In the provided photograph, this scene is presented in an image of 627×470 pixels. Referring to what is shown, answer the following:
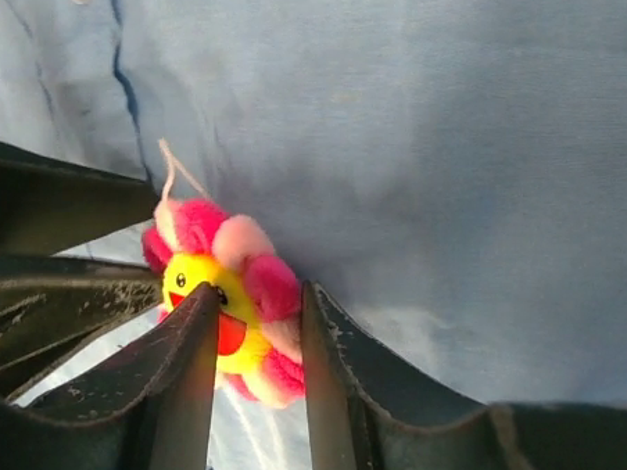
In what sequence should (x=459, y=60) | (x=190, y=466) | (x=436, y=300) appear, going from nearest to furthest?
(x=190, y=466)
(x=459, y=60)
(x=436, y=300)

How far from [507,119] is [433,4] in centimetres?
3.0

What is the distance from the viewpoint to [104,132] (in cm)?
20.7

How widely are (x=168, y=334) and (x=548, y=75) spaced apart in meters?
0.091

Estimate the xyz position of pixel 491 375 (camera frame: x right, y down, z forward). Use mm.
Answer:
(46, 36, 145)

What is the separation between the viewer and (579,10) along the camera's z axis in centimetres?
10.4

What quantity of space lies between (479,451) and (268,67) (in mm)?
131

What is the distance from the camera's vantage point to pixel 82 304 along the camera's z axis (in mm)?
158

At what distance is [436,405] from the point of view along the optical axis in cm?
7.3

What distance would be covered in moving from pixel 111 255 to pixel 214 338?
0.117 m

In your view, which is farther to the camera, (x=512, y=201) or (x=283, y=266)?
(x=283, y=266)

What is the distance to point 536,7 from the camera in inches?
4.22

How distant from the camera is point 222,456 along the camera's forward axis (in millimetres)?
239

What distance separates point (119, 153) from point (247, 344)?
0.331 feet

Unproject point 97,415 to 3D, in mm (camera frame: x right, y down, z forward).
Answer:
(-26, 22, 65)

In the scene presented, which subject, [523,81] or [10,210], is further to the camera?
[10,210]

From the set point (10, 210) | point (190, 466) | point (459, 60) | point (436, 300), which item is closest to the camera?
point (190, 466)

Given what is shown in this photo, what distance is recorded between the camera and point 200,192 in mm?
185

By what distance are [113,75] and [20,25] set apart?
0.206ft

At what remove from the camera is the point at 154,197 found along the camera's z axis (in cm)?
19.3

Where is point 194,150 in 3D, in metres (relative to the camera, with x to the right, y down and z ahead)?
(-0.040, -0.029, 0.181)

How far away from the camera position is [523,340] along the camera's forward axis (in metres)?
0.136

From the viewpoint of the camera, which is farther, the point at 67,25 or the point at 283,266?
the point at 67,25
